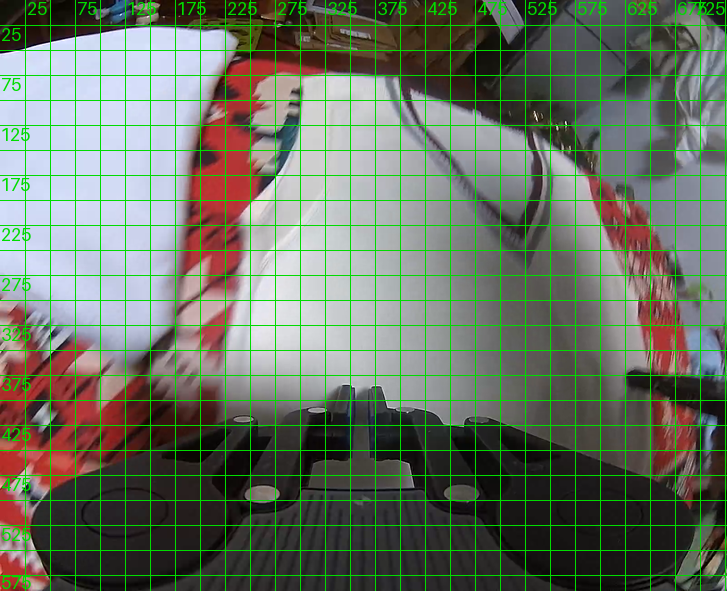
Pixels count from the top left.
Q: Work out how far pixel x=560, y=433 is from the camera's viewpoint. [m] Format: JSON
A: {"answer_m": 0.205}
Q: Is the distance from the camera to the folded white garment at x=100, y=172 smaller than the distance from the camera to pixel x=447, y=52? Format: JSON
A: {"answer": true}
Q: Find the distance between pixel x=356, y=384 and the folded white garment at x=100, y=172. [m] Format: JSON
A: {"answer_m": 0.175}
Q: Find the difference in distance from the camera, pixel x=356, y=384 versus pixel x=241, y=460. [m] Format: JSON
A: {"answer_m": 0.088}
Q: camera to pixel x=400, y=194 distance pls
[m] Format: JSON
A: {"answer_m": 0.213}
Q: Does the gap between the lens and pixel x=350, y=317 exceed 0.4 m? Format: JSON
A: {"answer": false}
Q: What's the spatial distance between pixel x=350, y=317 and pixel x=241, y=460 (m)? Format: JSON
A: {"answer_m": 0.107}
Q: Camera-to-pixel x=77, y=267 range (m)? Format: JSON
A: {"answer_m": 0.112}
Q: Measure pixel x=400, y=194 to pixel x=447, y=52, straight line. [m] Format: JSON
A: {"answer_m": 1.445}
